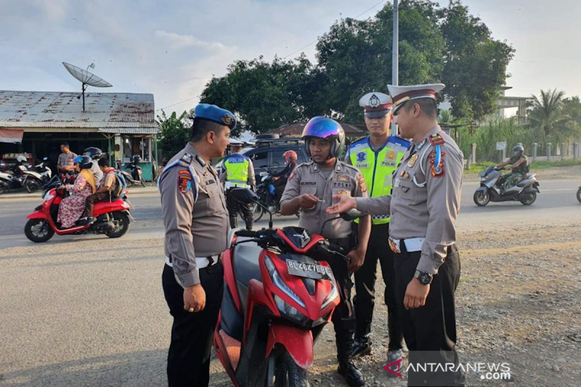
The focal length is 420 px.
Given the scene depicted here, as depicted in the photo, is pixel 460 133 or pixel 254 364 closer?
pixel 254 364

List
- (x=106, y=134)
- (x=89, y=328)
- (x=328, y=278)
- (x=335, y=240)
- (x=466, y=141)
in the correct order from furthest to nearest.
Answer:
(x=466, y=141) > (x=106, y=134) > (x=89, y=328) > (x=335, y=240) > (x=328, y=278)

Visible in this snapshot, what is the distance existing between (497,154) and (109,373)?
3448cm

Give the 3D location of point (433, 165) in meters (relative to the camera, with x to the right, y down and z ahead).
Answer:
(0.75, -0.15, 2.19)

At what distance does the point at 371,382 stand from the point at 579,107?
46.1 meters

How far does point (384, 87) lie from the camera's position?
20938 millimetres

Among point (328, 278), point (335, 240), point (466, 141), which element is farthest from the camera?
point (466, 141)

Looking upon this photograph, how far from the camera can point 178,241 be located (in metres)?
2.17

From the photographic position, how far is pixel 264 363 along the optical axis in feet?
7.51

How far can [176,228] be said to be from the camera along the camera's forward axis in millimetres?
2162

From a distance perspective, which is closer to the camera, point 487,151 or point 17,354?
point 17,354

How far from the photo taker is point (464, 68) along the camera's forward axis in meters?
24.0

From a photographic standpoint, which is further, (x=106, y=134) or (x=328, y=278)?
(x=106, y=134)

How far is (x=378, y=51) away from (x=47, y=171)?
16.3 meters

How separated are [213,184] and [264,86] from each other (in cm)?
2417

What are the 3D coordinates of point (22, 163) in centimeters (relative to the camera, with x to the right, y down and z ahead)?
(-1062, -120, 1666)

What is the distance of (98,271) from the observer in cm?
549

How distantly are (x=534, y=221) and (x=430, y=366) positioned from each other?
8.00 metres

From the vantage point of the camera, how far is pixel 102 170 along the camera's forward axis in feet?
25.3

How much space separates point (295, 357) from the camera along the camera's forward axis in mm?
2078

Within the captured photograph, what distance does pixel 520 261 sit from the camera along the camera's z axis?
566cm

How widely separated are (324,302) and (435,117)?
3.98 ft

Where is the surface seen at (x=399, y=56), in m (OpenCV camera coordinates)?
(5.04, -6.37, 19.45)
